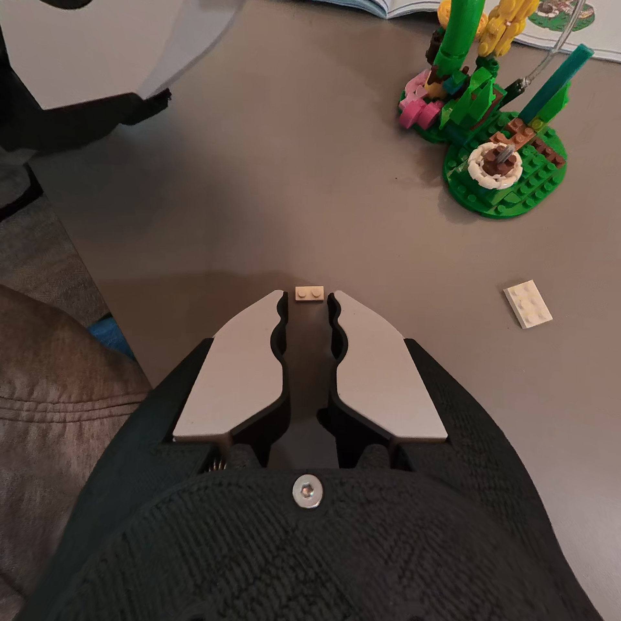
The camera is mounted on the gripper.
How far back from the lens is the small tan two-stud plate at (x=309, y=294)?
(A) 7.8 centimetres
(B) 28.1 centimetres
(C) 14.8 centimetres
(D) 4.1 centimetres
(C) 14.8 centimetres
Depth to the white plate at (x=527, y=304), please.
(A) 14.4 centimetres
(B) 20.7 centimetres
(A) 14.4 centimetres
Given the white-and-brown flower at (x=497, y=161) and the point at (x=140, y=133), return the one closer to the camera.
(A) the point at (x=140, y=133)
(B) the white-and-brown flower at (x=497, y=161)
(B) the white-and-brown flower at (x=497, y=161)
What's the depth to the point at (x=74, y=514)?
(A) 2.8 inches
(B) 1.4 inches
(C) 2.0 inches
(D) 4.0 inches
(C) 2.0 inches
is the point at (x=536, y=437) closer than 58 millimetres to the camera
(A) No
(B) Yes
(A) No
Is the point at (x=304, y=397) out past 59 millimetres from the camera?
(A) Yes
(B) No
(A) Yes
